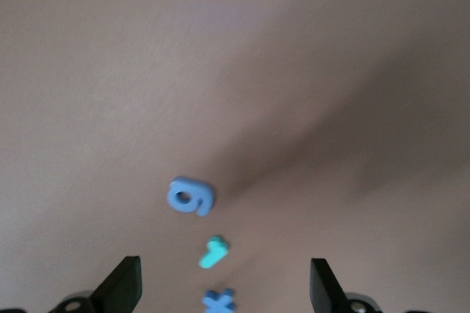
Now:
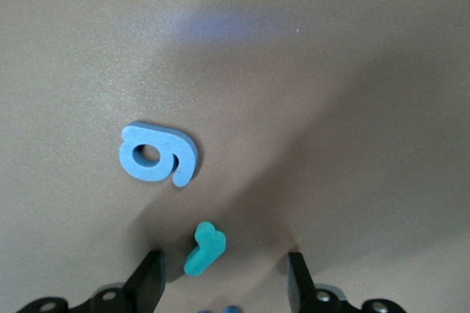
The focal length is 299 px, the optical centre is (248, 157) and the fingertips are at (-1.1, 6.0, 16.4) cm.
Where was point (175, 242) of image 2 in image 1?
[194, 248]
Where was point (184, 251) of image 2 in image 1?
[200, 253]
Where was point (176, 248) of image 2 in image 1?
[195, 251]
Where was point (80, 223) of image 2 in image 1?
[137, 236]
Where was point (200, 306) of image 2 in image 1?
[208, 286]
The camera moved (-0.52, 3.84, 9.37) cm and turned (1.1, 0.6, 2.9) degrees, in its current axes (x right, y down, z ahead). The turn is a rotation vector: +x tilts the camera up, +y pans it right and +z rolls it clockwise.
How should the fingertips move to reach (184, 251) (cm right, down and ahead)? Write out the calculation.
Same point in image 1: (200, 253)
Lens distortion: small
Without the rotation = (200, 253) rotated by (-1.1, -0.6, -2.9) degrees = (202, 262)
Shift in x = 202 - 184 = 18 px
Pixels from centre = 202 - 248 = -46 px
Depth = (focal length * move right - pixels from centre * move ahead) / shift = (299 * (-0.52) - (-46) * 9.37) / 18 = (-155.48 - (-431.02)) / 18 = 275.54 / 18 = 15.3 cm
Right of the camera = (x - centre x) * depth / focal length = (184 - 248) * 15.3 / 299 = -3.3 cm
Down from the camera = (y - centre y) * depth / focal length = (251 - 157) * 15.3 / 299 = 4.8 cm
Offset = (right, down, depth) - fingertips = (-3.3, 4.8, 15.3) - (-1.1, 6.0, 16.4) = (-2.2, -1.2, -1.1) cm
If I closed now, would that point be between the fingertips? maybe
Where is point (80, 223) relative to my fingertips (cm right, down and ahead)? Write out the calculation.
Same point in image 1: (137, 236)
Lens distortion: small
Without the rotation = (137, 236) rotated by (-1.1, -0.6, -2.9) degrees = (137, 248)
Shift in x = 137 - 80 = 57 px
Pixels from centre = 137 - 248 = -111 px
Depth = (focal length * move right - pixels from centre * move ahead) / shift = (299 * (-0.52) - (-111) * 9.37) / 57 = (-155.48 - (-1040.07)) / 57 = 884.59 / 57 = 15.5 cm
Right of the camera = (x - centre x) * depth / focal length = (80 - 248) * 15.5 / 299 = -8.7 cm
Down from the camera = (y - centre y) * depth / focal length = (223 - 157) * 15.5 / 299 = 3.4 cm
Offset = (right, down, depth) - fingertips = (-8.7, 3.4, 15.5) - (-1.1, 6.0, 16.4) = (-7.6, -2.6, -0.9) cm
If I closed now, would that point be between the fingertips? no
